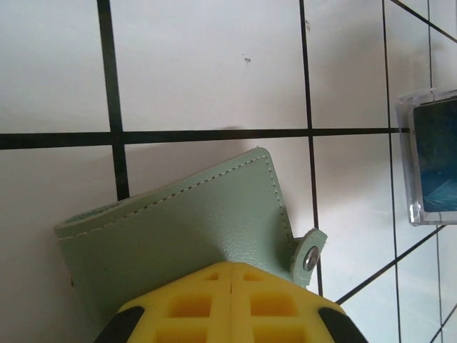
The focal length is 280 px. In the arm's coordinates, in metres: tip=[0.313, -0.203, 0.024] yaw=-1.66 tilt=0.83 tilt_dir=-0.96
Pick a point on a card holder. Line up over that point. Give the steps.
Card holder: pixel (178, 231)
Where the gripper would land: (203, 265)
Error right in the image ≈ -0.020 m
Error up in the image ≈ 0.017 m
Image right, in the arm's axes = (cos(yaw), sin(yaw)) = (cos(-1.66), sin(-1.66)) = (-0.089, -0.996)
Image up, in the arm's axes = (-sin(yaw), cos(yaw)) = (0.996, -0.089)
Move = error right × image right + error up × image up = -0.020 × (-0.089, -0.996) + 0.017 × (0.996, -0.089) = (0.019, 0.018) m
Target = tip + move = (0.313, -0.203) + (0.019, 0.018) = (0.332, -0.185) m
Length of the move = √(0.019² + 0.018²) = 0.026 m
Lined up to begin with (within 0.02 m)? 0.026 ≥ 0.02, so no
